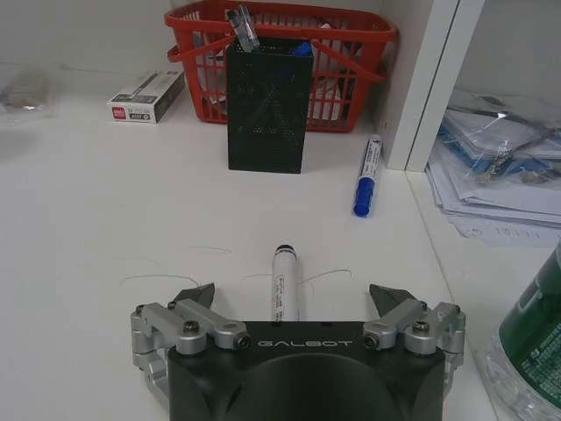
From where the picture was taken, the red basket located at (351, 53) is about 36.6 cm away.
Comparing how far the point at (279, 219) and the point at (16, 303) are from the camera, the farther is the point at (279, 219).
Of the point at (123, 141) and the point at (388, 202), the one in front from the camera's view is the point at (388, 202).
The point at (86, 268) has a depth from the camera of 22.0 cm.
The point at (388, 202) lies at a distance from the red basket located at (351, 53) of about 17.9 cm.
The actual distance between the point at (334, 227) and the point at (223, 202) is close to 9.1 cm.
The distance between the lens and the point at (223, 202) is 27.8 cm.
